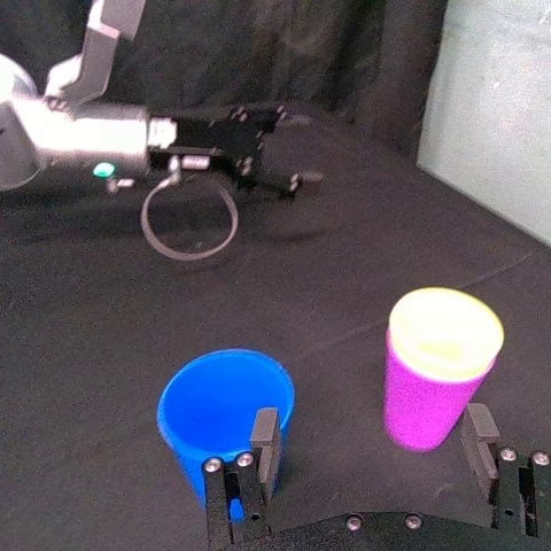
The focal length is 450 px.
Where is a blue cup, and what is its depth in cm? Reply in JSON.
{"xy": [209, 404], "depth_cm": 25.3}
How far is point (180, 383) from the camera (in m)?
0.228
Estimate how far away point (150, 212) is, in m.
0.499
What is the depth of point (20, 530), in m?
0.237
